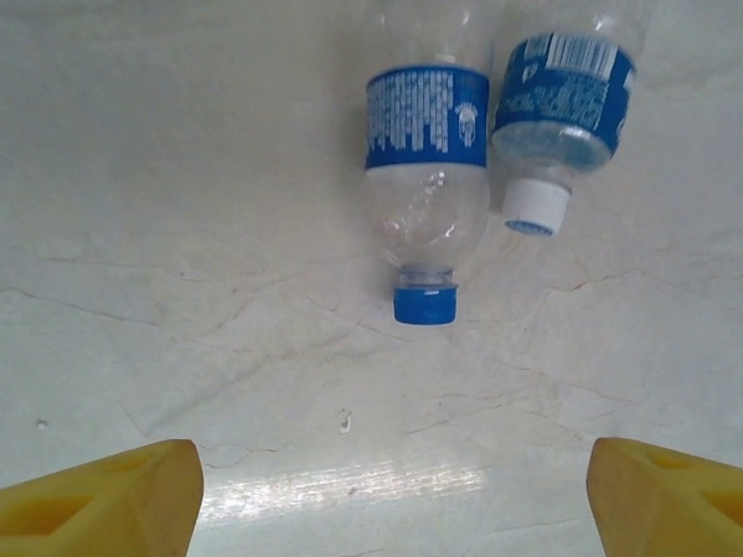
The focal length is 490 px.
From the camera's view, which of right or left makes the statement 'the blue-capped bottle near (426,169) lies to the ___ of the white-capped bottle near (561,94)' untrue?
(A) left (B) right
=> B
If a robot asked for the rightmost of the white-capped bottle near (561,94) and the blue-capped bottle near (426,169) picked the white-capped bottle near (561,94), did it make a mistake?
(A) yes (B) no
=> B
